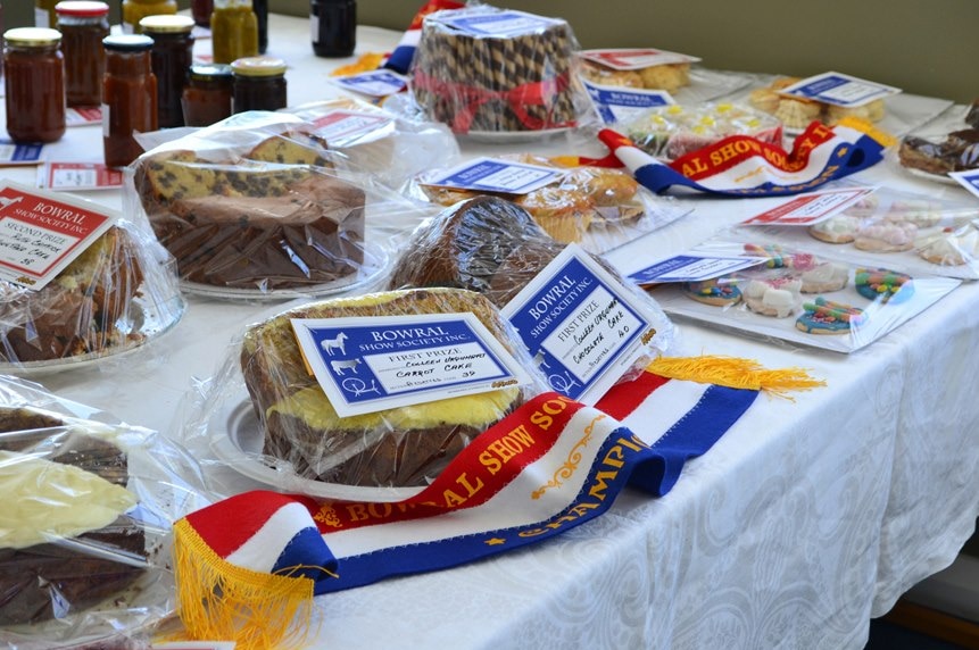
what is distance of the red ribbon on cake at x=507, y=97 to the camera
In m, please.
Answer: 1.952 meters
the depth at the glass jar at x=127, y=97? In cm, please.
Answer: 175.4 centimeters
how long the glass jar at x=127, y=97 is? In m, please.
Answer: 0.126 meters
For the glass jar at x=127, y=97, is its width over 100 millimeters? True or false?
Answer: false
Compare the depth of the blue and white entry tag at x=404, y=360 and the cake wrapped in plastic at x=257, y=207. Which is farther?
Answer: the cake wrapped in plastic
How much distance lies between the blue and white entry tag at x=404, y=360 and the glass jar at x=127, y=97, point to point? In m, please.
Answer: 0.657 meters
